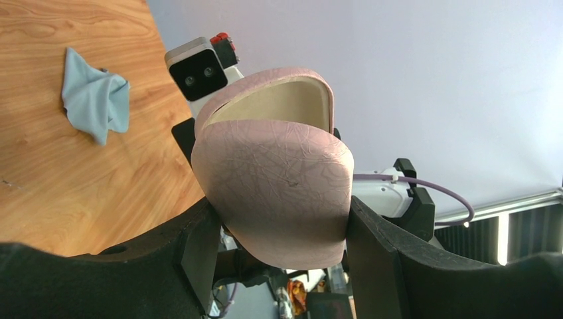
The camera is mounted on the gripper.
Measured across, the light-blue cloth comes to 3.5 in.
